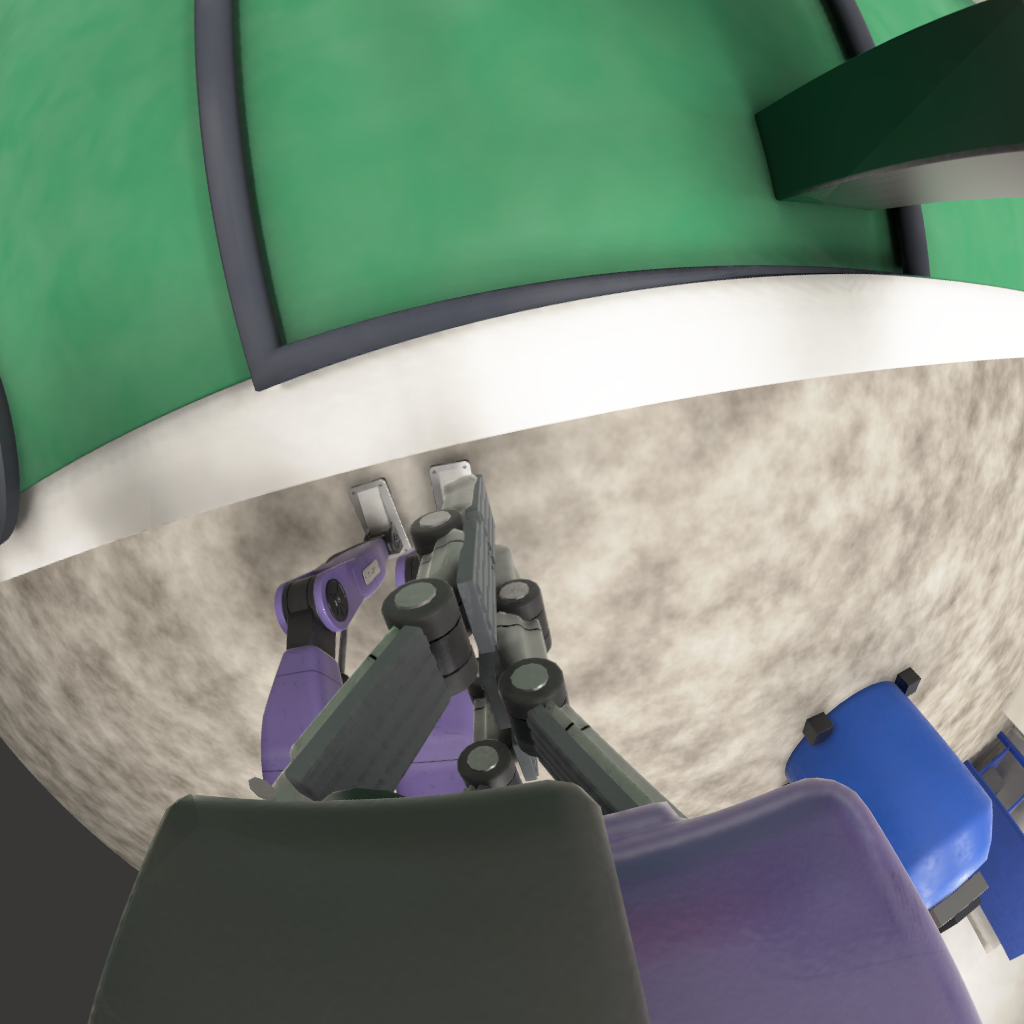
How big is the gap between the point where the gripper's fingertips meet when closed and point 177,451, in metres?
0.158

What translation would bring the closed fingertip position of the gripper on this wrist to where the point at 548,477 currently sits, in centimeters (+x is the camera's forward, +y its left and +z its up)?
(95.0, -9.4, 11.0)

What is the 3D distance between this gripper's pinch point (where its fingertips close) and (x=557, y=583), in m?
1.090

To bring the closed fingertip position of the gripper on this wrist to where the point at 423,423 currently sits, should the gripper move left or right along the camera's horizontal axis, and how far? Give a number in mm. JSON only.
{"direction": "left", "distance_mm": 29}

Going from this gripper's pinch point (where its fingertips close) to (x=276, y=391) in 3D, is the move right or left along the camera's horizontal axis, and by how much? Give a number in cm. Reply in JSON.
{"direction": "left", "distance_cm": 9.0}

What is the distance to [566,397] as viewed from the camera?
0.176 m

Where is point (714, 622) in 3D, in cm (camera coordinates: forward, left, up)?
(132.5, -63.8, -34.8)

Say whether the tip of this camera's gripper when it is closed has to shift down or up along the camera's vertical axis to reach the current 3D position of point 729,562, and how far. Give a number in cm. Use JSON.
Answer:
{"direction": "down", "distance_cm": 12.1}

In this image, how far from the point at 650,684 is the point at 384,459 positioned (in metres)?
1.457

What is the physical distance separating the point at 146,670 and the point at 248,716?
1.500ft

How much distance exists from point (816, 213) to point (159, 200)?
0.879 ft

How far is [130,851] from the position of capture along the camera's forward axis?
210.8cm

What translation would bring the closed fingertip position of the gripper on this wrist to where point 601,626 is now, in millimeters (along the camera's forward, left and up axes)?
(1140, -266, -305)

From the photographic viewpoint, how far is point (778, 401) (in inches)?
41.60

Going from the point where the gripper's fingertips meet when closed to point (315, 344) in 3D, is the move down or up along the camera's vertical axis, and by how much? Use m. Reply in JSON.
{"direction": "up", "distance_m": 0.081}

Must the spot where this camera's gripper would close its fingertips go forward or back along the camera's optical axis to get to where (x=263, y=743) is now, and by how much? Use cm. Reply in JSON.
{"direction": "forward", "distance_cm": 31.7}

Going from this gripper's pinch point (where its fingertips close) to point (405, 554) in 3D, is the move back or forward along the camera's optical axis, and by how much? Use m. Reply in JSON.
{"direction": "forward", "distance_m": 0.501}

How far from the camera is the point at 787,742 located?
1.678 m

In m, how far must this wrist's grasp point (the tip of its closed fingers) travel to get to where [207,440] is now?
0.142

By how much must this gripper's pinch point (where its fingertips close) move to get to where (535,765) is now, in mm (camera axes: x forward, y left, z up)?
(-34, -13, -45)
